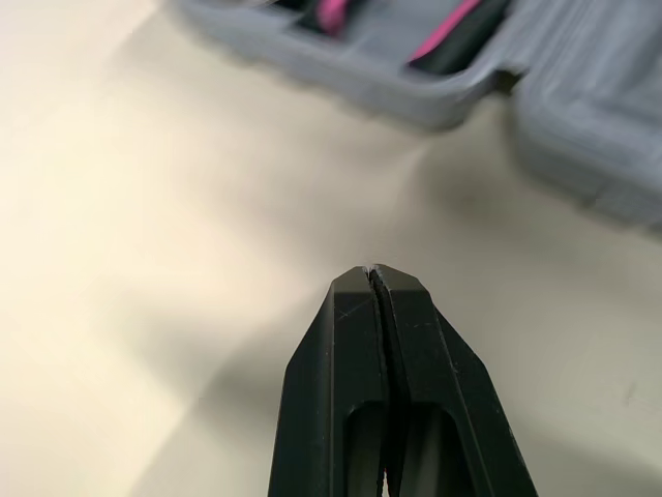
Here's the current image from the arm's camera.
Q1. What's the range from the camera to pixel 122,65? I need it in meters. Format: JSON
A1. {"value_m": 0.15}

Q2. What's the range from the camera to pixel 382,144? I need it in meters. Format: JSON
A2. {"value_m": 0.12}

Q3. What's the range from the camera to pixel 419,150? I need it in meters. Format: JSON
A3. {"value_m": 0.11}

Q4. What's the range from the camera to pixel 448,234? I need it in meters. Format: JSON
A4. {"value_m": 0.10}

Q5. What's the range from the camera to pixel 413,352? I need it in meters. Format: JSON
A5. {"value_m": 0.06}

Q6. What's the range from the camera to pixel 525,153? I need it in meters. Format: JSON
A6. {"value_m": 0.10}

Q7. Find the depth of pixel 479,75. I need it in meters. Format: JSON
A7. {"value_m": 0.11}

